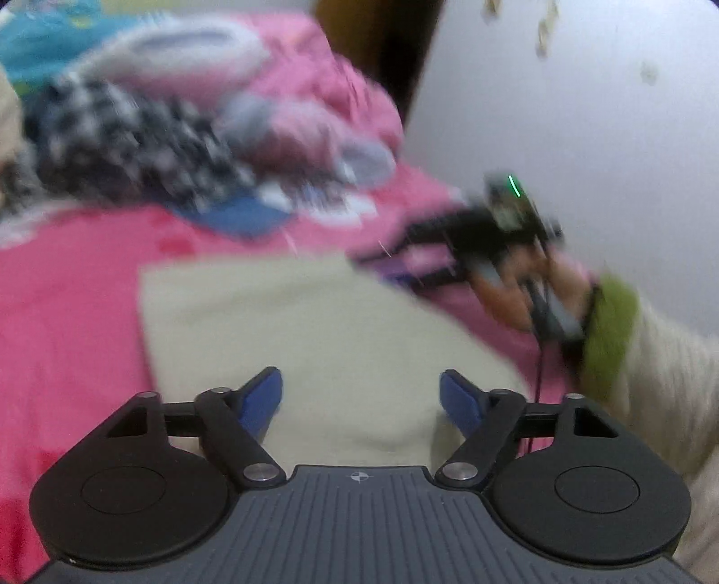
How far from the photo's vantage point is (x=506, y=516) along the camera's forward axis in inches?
1.86

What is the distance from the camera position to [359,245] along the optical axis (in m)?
0.446

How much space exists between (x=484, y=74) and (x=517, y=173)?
636 mm

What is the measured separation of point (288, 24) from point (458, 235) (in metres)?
0.824

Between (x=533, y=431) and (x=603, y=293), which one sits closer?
(x=533, y=431)

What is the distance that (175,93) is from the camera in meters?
0.396

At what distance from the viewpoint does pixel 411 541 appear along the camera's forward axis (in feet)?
0.146

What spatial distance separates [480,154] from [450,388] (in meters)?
1.854

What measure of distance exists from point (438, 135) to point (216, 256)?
190.6 centimetres

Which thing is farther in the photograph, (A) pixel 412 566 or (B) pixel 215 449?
(B) pixel 215 449

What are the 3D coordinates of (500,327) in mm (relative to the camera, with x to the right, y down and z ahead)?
(154, 33, 353)

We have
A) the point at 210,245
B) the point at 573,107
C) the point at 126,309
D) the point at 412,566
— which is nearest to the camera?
the point at 412,566

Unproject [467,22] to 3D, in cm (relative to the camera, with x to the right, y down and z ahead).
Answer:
(65.0, -169.3, 148.8)

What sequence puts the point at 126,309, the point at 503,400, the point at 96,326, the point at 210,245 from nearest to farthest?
the point at 503,400 → the point at 96,326 → the point at 126,309 → the point at 210,245

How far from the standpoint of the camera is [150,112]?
0.364m

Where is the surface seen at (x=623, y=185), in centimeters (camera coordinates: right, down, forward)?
(113.8, -48.9, 108.8)

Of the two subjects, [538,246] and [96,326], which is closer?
[96,326]

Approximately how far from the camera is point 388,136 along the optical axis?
105.7 cm

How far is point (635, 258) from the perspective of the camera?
1101 millimetres

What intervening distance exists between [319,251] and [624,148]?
4.858ft

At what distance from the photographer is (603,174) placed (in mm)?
1151

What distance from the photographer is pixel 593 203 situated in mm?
1224

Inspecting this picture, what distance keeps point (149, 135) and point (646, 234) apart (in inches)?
65.00
